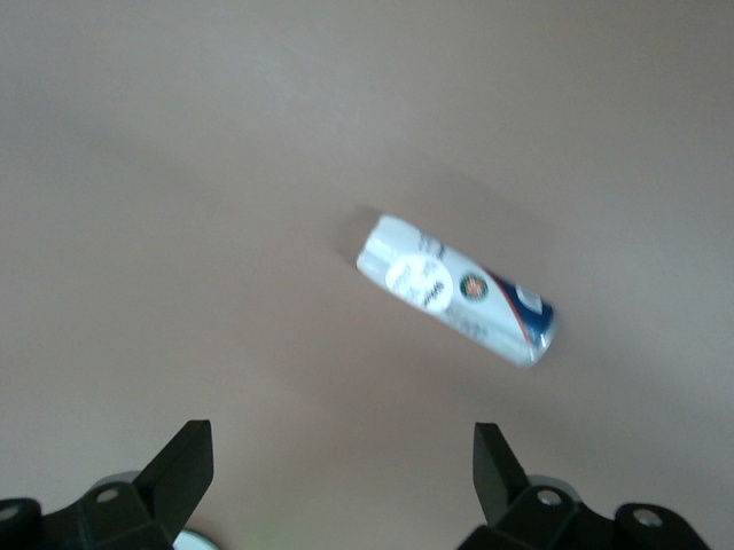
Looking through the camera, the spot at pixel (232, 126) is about 518 millimetres away.
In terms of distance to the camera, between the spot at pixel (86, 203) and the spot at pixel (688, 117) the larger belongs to the spot at pixel (86, 203).
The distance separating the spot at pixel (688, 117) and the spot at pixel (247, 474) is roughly 684 millimetres.
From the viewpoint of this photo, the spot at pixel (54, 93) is 533 millimetres away.
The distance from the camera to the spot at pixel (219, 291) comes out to 559 millimetres.
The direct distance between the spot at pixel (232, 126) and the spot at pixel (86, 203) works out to 216 millimetres.
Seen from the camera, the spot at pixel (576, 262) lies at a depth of 506 millimetres.
